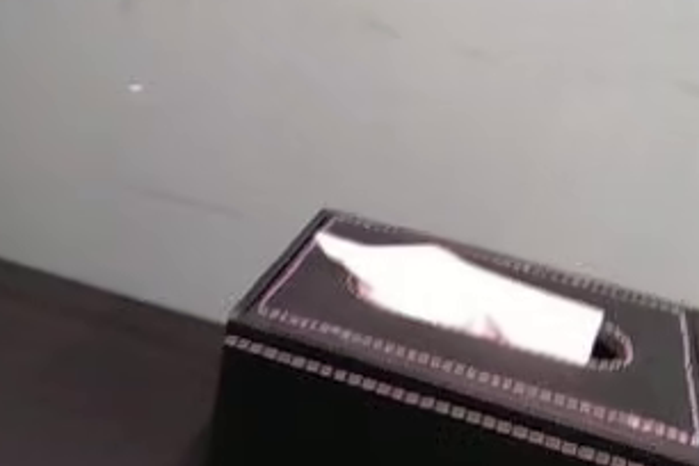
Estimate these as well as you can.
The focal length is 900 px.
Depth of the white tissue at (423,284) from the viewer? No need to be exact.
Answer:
Approximately 0.37 metres.
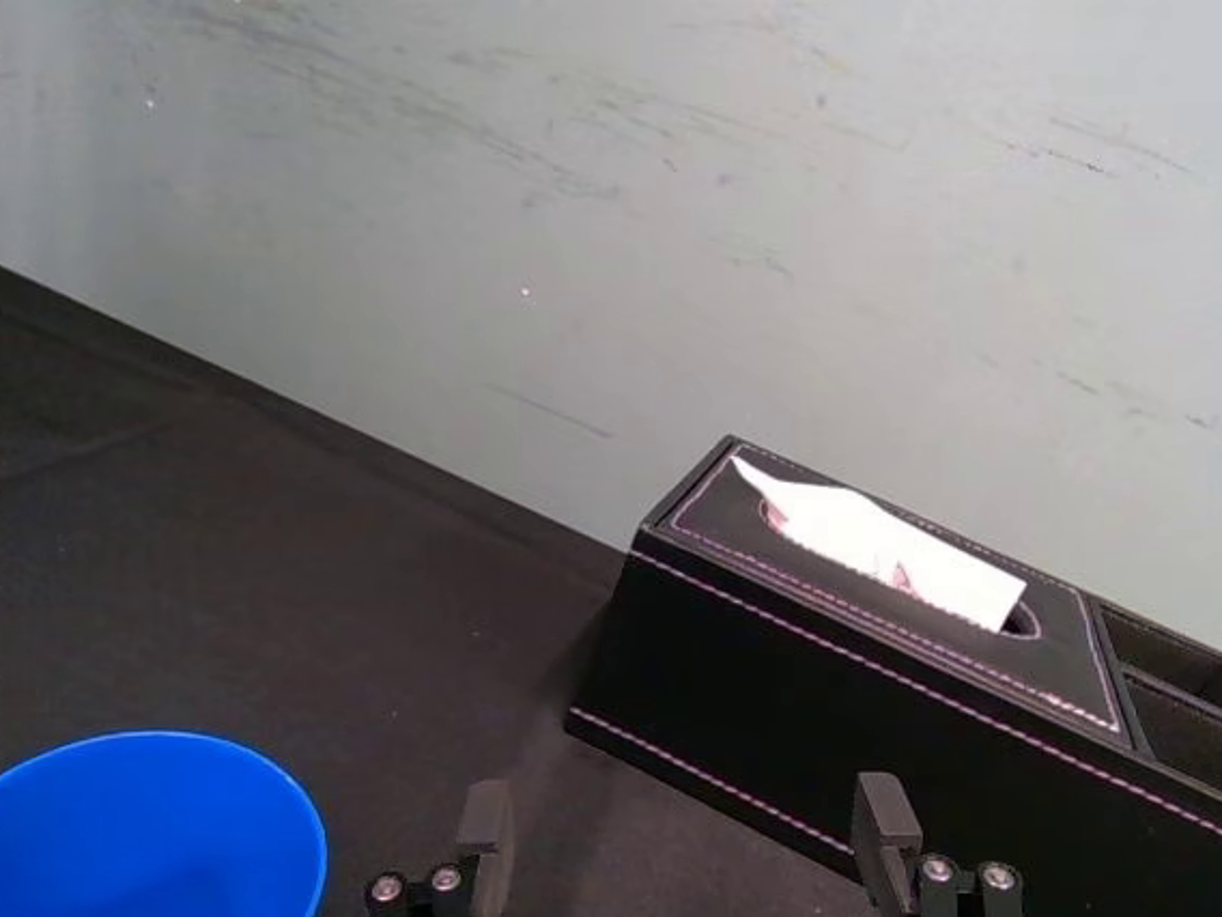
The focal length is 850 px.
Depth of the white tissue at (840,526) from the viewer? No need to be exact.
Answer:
Approximately 0.33 metres.
